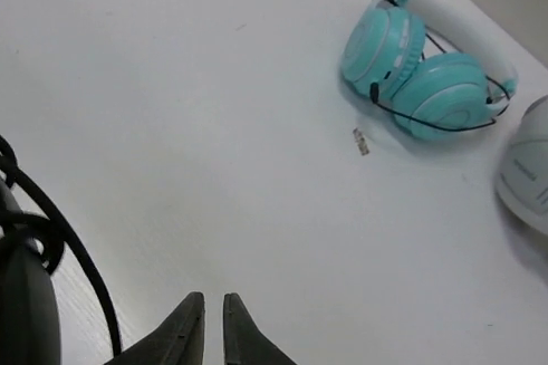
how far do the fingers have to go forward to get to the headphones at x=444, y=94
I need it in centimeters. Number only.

27.4

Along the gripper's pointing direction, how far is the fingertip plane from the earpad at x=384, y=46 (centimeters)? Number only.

31.2

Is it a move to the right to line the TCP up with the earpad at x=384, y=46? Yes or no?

yes

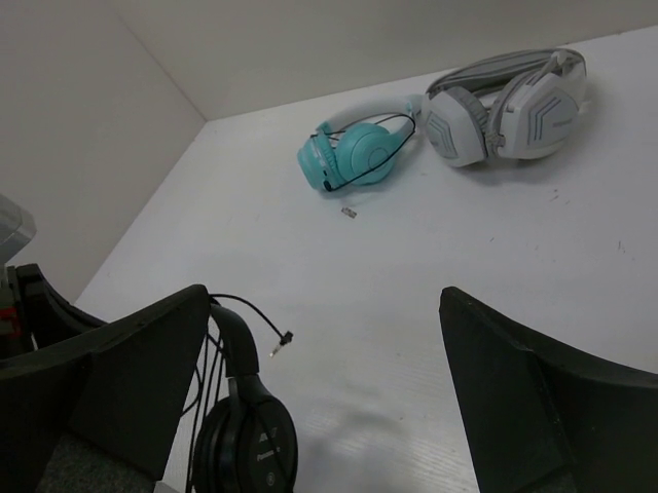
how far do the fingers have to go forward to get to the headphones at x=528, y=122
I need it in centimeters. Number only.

28.1

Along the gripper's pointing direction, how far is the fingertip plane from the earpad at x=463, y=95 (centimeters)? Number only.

34.6

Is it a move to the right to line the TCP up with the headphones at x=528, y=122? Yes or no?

yes

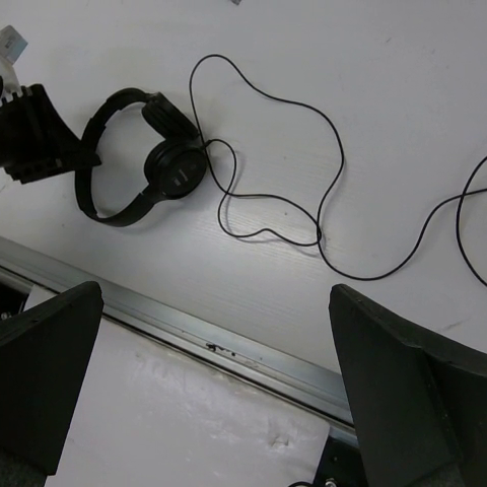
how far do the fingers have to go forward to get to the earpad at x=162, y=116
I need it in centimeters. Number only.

29.5

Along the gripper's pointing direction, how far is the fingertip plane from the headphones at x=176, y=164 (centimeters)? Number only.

24.7

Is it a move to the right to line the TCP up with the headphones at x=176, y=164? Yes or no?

no

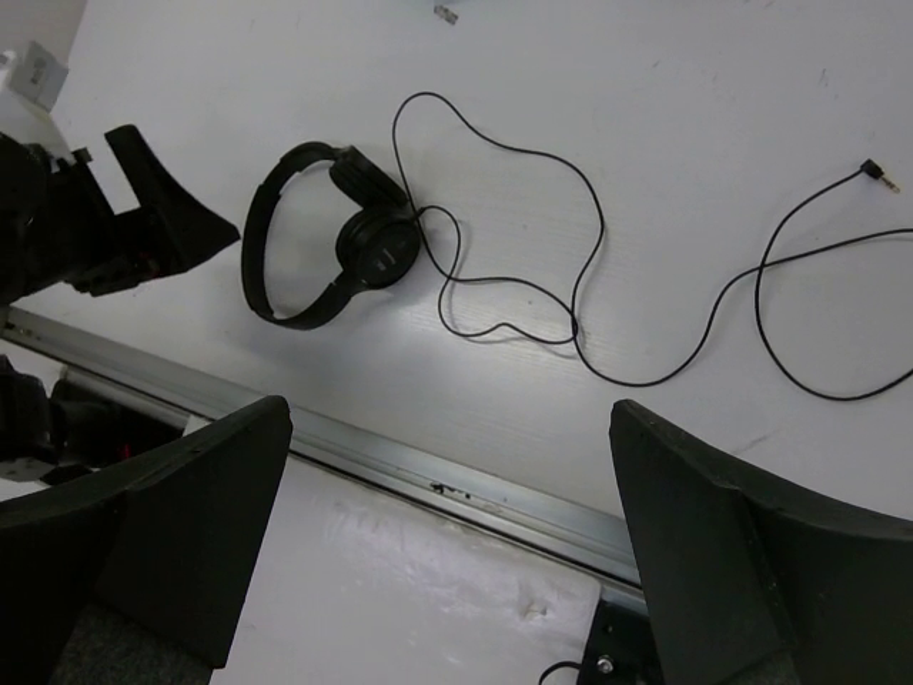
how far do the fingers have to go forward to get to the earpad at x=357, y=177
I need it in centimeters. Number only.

30.0

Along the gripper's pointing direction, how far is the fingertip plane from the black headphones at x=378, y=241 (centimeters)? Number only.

25.4

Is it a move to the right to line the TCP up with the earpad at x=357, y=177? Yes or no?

no

